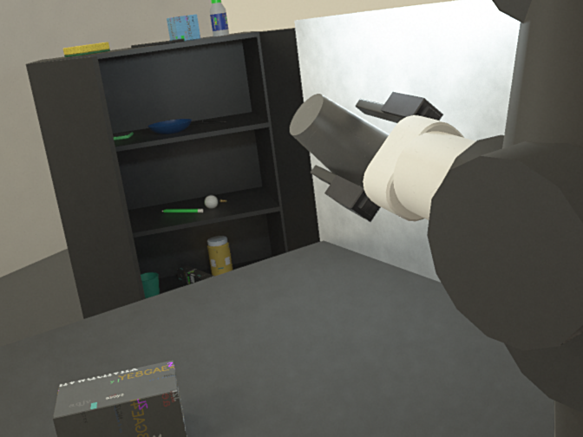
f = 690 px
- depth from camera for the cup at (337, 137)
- 2.1 feet
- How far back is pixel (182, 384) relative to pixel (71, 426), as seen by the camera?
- 0.5 feet
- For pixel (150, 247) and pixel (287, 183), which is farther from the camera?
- Pixel (150, 247)
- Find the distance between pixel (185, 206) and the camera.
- 7.1 feet
